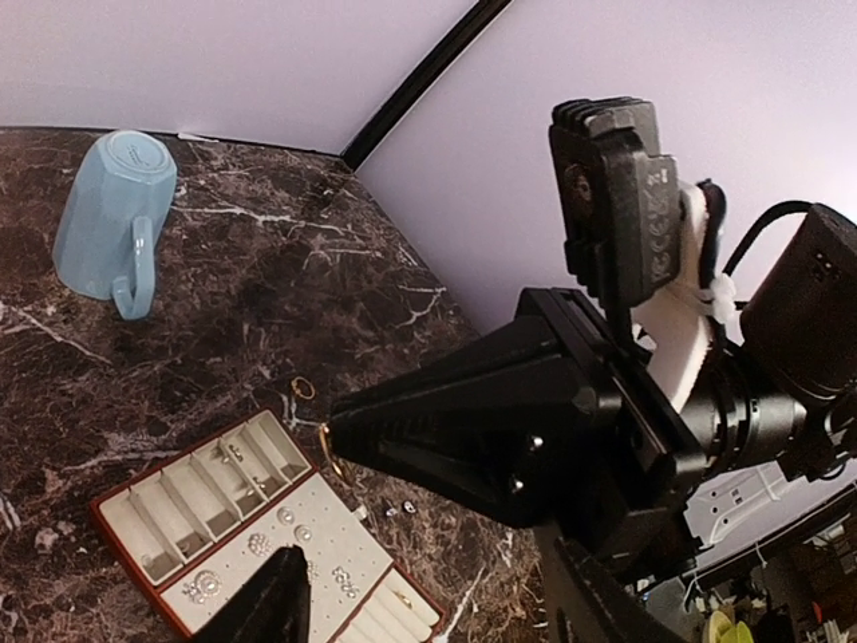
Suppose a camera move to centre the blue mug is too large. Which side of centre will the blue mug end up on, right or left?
Right
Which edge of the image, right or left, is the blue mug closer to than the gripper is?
Left
